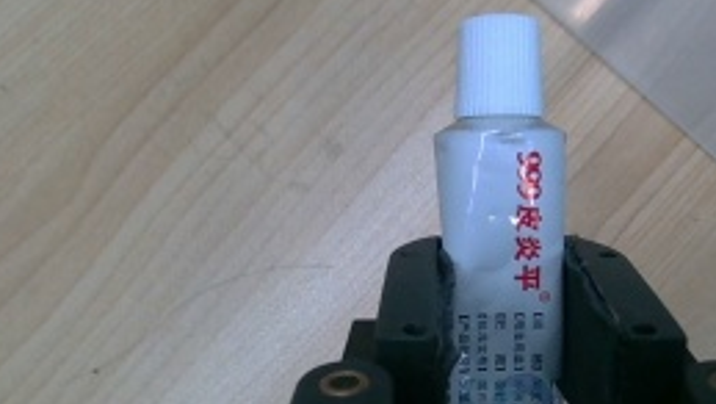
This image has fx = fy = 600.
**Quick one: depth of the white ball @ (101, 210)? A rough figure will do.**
I don't see any white ball in this image.

**what is distance between the point at (510, 361) and the small white tube @ (498, 242)
A rough figure will do.**
about 2 cm

**Estimate how far from the lens the point at (194, 73) is. A rough figure will do.**
about 21 cm

**I'd like to know the distance between the point at (568, 264) and the point at (435, 275). A rough figure will do.**
about 2 cm

